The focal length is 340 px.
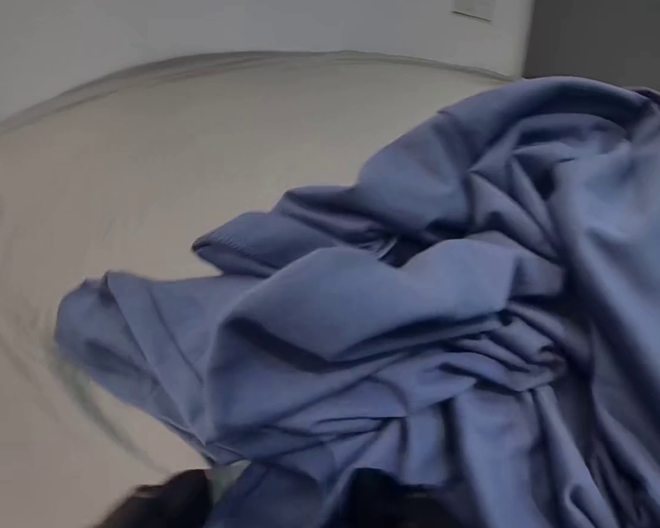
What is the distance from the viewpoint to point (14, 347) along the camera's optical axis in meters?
0.124

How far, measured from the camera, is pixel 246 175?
260mm

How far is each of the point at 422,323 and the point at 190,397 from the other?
4.22 inches

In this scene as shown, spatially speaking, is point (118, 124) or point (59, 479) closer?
point (59, 479)

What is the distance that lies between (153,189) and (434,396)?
9.69 inches

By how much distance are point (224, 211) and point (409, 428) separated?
173 mm

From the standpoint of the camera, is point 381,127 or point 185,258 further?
point 381,127

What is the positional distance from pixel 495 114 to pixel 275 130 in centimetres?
22.5

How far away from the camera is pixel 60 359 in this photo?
12.8cm

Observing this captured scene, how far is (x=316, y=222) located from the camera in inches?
7.50

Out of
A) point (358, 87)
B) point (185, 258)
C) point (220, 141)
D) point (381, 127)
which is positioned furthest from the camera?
point (358, 87)

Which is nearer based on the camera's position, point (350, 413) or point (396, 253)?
point (350, 413)

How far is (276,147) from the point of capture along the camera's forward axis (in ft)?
1.013

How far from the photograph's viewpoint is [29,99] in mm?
788

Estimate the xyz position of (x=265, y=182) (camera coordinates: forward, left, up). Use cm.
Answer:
(25.3, 4.7, 6.3)

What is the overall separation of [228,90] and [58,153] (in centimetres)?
28.9

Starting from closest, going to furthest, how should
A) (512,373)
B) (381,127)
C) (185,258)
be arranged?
(512,373)
(185,258)
(381,127)

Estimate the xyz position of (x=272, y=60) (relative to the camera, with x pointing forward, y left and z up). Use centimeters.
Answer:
(79.6, 12.9, 53.9)

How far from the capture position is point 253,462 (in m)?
0.118

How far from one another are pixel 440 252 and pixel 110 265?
181mm

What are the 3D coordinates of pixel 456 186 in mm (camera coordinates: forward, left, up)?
(197, -76, 48)

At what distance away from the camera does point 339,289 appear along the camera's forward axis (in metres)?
0.122

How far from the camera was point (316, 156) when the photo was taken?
0.294 meters
